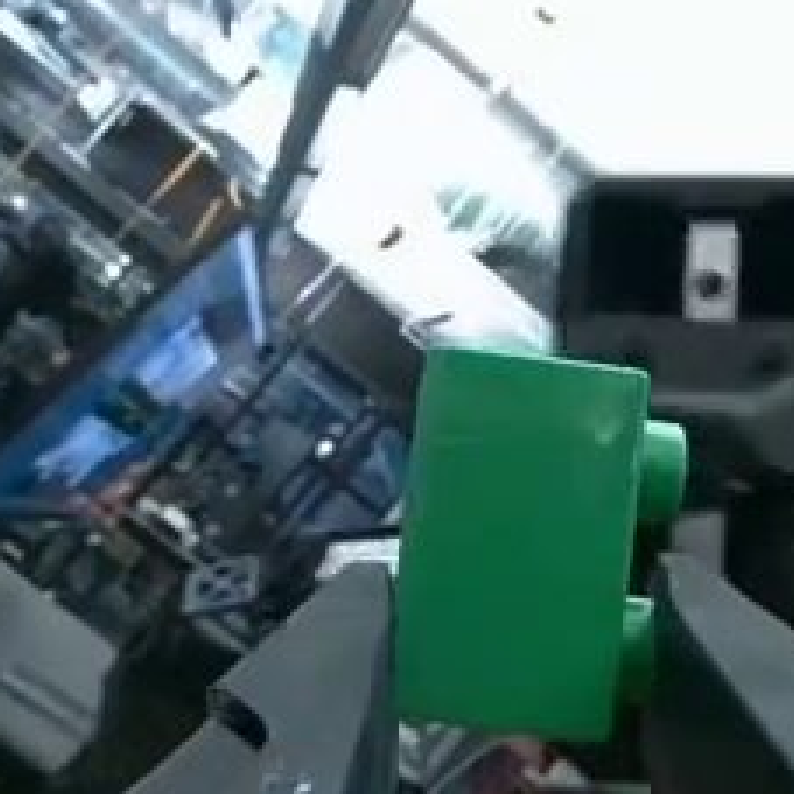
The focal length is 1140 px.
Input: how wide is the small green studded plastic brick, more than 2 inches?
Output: no
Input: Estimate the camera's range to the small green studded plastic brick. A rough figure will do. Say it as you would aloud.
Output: four inches
